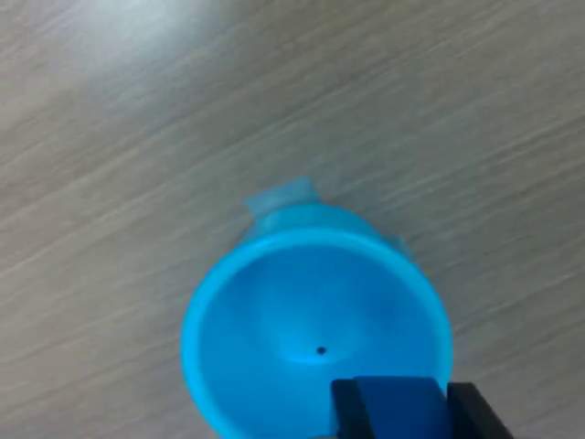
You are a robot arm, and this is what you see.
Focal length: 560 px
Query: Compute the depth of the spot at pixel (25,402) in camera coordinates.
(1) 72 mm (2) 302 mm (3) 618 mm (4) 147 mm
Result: (2) 302 mm
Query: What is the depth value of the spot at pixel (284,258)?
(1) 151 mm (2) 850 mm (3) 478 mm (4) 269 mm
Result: (4) 269 mm
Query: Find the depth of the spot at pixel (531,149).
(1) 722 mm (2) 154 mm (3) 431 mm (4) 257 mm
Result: (4) 257 mm
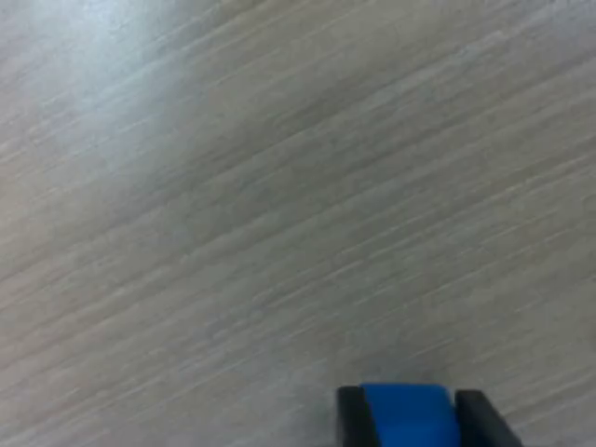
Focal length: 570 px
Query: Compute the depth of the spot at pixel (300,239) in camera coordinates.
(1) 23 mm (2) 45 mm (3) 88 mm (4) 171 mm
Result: (4) 171 mm
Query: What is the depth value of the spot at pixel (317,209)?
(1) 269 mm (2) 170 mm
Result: (2) 170 mm
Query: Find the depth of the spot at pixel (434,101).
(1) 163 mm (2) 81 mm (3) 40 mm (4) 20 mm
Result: (1) 163 mm
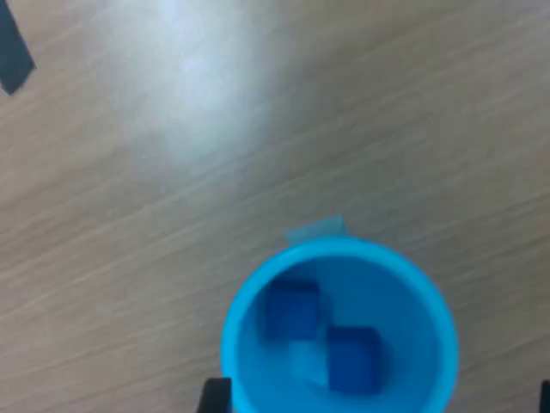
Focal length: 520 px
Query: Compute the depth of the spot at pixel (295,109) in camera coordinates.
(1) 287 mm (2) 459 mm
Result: (1) 287 mm
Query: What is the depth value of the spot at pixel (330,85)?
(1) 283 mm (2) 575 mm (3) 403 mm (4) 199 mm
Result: (1) 283 mm
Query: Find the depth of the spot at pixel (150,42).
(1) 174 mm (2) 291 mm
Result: (2) 291 mm
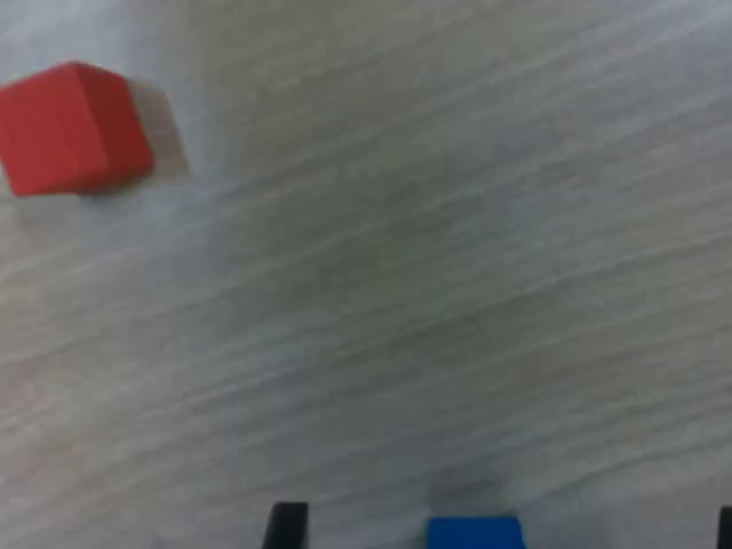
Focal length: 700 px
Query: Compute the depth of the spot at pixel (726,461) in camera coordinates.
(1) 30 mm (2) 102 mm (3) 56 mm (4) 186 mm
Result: (4) 186 mm
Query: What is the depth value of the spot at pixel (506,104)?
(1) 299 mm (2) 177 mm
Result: (2) 177 mm
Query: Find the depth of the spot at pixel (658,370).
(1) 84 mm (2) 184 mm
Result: (2) 184 mm
